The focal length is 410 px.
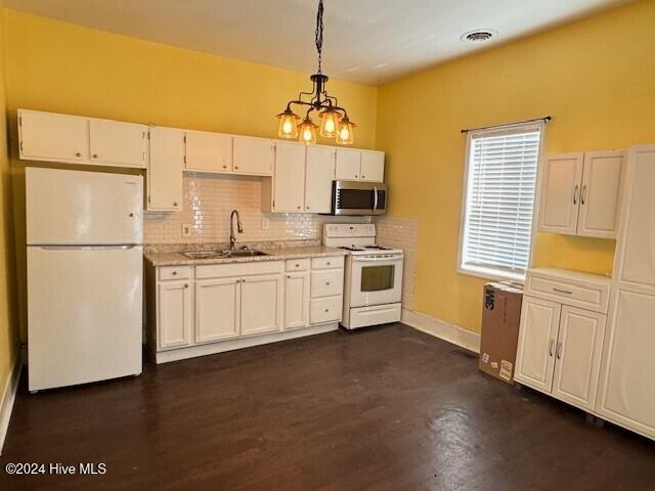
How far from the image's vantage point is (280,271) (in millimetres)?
4148

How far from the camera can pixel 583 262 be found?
3.25 meters

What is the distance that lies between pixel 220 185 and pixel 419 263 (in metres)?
2.41

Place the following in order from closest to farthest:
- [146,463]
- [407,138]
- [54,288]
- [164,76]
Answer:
[146,463] → [54,288] → [164,76] → [407,138]

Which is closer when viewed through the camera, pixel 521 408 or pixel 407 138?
pixel 521 408

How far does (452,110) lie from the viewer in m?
4.34

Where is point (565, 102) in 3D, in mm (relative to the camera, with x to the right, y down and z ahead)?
(1950, -1170, 3365)

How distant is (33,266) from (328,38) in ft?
9.84

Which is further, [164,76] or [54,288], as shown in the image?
[164,76]

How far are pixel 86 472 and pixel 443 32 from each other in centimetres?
403

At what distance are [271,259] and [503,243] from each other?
7.35 ft

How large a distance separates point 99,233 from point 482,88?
3669 mm

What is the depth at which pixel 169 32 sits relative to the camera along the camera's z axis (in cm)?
365

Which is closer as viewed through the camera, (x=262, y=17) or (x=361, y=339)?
(x=262, y=17)

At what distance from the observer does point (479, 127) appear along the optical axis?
13.3 feet

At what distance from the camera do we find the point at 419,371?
3672 millimetres

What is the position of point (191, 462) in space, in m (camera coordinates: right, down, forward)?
(-0.77, 1.23, 2.32)

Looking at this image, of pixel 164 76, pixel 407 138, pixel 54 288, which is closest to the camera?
pixel 54 288

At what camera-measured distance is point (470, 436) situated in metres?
2.68

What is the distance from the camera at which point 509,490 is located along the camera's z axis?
2.19 m

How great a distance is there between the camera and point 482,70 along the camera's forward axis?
4.02 m

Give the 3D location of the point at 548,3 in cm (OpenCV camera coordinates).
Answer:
(158, -174, 295)

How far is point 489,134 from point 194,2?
281 cm
